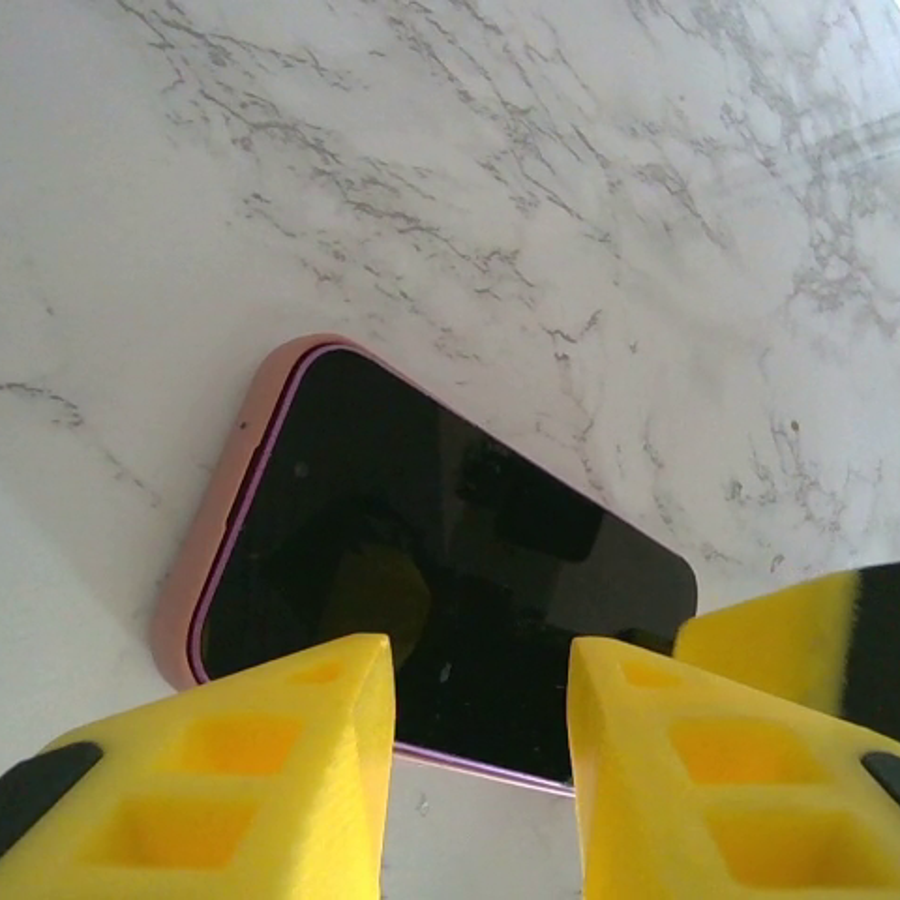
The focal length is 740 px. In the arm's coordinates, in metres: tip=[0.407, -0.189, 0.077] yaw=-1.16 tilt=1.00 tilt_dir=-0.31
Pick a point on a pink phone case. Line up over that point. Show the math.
Pink phone case: pixel (192, 580)
Spot straight below the gripper: (269, 643)
Gap right in the picture ≈ -0.014 m
Gap up in the picture ≈ 0.011 m
Picture right, in the arm's axes = (cos(yaw), sin(yaw)) = (cos(-1.16), sin(-1.16)) = (0.399, -0.917)
Picture up, in the arm's axes = (-sin(yaw), cos(yaw)) = (0.917, 0.399)
Move = gap right × picture right + gap up × picture up = -0.014 × (0.399, -0.917) + 0.011 × (0.917, 0.399) = (0.005, 0.017) m
Target = tip + move = (0.407, -0.189) + (0.005, 0.017) = (0.412, -0.172) m
Length of the move = √(0.005² + 0.017²) = 0.018 m
Already lined up (within 0.02 m)? 0.018 < 0.02, so yes
